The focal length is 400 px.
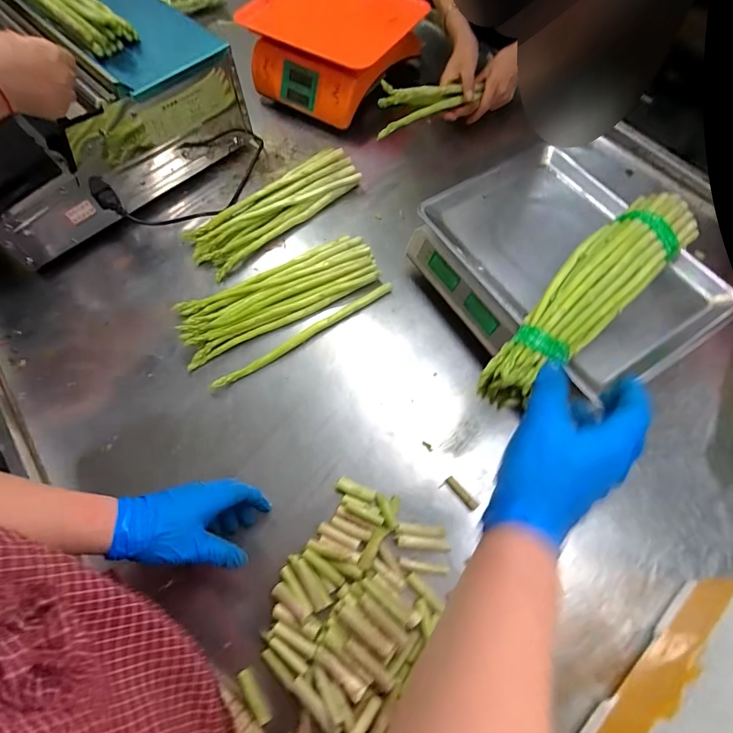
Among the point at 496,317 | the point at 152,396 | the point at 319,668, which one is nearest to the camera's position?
the point at 319,668

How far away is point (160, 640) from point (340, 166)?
2.214 ft

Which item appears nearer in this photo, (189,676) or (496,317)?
(189,676)

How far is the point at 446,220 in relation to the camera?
1.753 ft

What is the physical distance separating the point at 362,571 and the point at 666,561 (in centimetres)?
35.4

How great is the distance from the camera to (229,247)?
0.64 metres

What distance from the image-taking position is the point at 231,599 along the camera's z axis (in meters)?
0.53

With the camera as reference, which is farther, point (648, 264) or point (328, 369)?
point (328, 369)

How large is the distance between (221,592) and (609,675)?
459mm

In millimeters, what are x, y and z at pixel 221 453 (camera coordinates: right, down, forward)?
(-190, 113, 521)

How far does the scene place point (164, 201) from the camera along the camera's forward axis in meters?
0.68

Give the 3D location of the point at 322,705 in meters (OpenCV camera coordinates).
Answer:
(-0.044, 0.337, 0.396)

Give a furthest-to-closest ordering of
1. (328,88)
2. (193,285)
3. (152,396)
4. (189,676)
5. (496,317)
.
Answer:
(328,88)
(193,285)
(152,396)
(496,317)
(189,676)

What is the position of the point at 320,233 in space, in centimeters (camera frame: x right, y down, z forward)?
(-7.7, -22.3, 66.9)

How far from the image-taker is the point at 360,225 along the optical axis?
678 millimetres

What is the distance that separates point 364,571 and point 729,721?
0.995 ft

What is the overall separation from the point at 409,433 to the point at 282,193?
0.44 m

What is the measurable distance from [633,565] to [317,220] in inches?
25.85

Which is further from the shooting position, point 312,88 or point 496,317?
point 312,88

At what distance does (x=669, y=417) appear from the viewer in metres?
0.54

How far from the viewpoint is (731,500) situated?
1.628 ft

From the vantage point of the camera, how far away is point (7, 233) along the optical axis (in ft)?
1.90

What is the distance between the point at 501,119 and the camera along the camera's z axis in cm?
73.8
